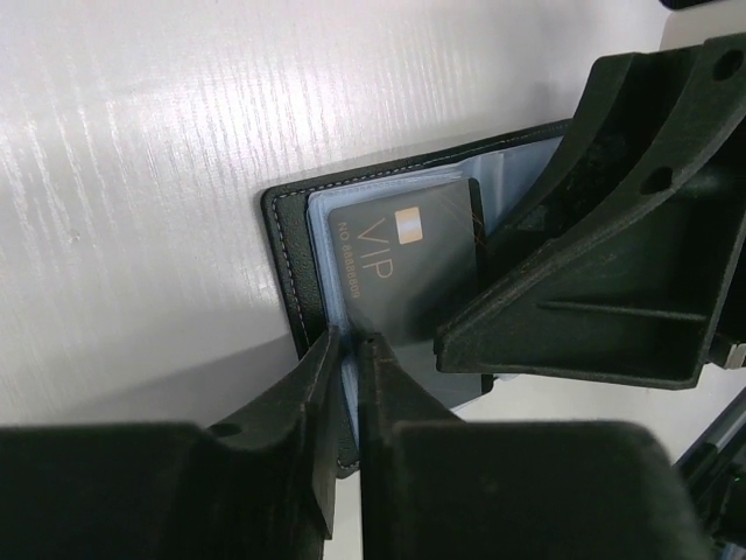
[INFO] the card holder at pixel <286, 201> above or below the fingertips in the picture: above
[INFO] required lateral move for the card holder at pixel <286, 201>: left
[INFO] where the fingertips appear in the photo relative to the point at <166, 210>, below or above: below
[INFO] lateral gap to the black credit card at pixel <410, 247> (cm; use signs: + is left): -1.8
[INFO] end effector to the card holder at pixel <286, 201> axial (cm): 2.3
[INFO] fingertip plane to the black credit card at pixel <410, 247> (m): 0.026
